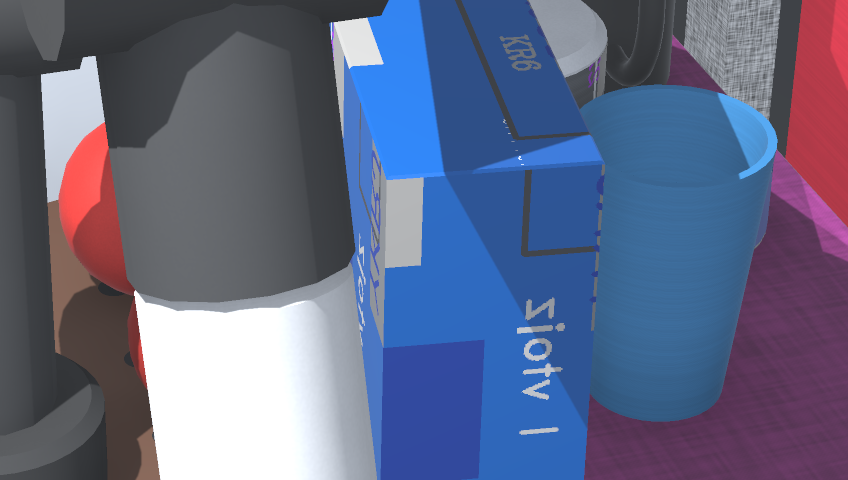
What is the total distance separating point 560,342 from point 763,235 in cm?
26.5

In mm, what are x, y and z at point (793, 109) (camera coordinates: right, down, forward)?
(213, -75, 1645)

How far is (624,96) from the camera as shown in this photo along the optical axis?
3.114 feet

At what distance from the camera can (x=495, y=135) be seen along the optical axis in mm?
783

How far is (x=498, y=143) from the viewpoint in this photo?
779 millimetres

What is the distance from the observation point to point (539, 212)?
777mm

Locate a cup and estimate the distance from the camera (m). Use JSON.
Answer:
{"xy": [673, 243], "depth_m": 0.911}

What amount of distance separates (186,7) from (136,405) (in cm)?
48.5

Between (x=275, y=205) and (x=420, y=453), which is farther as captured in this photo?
(x=420, y=453)

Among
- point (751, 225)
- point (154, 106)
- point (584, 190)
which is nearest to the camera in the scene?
point (154, 106)

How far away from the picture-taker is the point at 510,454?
2.687ft

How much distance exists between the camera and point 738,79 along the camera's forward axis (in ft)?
7.955

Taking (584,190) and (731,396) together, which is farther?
(731,396)

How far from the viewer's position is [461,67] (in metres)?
0.816

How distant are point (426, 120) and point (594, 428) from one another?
0.198m

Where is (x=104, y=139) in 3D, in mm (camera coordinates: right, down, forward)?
(-110, -35, 988)

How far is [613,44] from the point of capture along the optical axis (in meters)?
1.118
